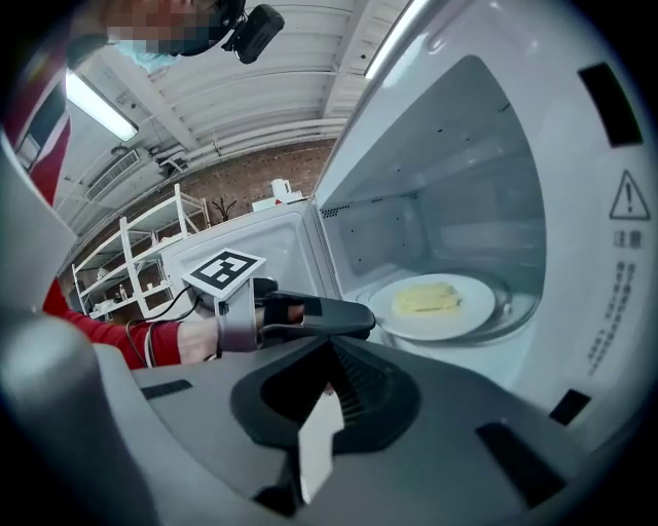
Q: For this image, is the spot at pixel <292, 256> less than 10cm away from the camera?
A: no
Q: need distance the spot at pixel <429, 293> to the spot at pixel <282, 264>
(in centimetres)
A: 24.7cm
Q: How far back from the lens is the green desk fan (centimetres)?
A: I can't find the green desk fan in this picture.
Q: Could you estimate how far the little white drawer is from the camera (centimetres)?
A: I can't find the little white drawer in this picture.
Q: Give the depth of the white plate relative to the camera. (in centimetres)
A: 16.2cm
